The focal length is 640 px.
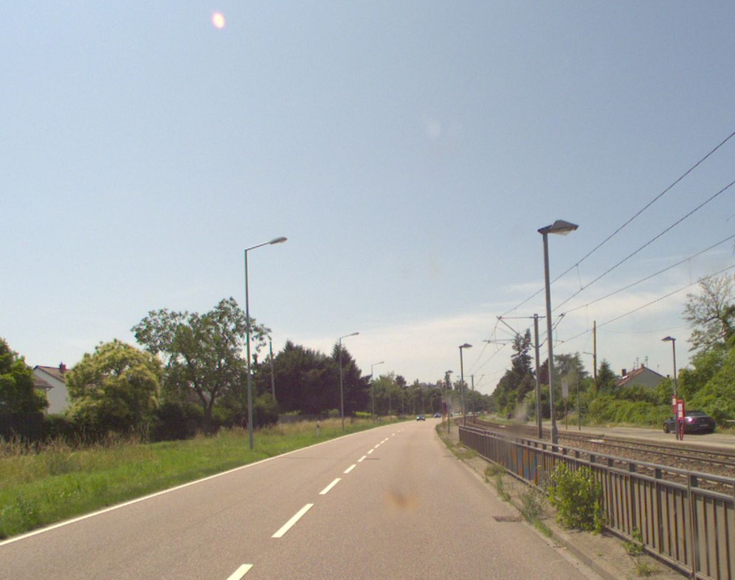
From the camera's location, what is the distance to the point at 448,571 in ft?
18.6

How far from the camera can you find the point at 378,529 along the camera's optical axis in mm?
7883

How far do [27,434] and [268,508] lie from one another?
24.3m

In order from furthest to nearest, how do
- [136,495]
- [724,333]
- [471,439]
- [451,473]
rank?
[724,333], [471,439], [451,473], [136,495]

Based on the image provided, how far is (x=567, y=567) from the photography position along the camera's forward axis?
5.72 meters

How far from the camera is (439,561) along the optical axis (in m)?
6.02

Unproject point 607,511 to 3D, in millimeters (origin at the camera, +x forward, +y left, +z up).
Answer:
(7075, -2839, -2554)

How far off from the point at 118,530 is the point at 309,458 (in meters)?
13.7

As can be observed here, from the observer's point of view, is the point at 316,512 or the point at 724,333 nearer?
the point at 316,512

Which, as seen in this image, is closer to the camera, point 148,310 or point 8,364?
point 8,364

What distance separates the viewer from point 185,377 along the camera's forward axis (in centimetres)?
4457

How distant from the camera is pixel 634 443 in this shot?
2673 cm

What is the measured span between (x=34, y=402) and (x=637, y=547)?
39.3 meters

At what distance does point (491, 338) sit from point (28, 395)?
90.4ft

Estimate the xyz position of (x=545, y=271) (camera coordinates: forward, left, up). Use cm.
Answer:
(1083, -299, 27)

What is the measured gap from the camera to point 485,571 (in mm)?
5701

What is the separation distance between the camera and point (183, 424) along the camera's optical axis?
47129 millimetres

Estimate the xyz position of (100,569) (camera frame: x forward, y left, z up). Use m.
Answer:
(6.09, 2.70, -2.77)

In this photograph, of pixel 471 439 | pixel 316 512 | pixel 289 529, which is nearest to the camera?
pixel 289 529

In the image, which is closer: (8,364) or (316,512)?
(316,512)

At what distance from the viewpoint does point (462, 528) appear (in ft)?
26.0

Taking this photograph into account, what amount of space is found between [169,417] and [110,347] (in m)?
14.1

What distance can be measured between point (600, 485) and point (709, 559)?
9.10 feet
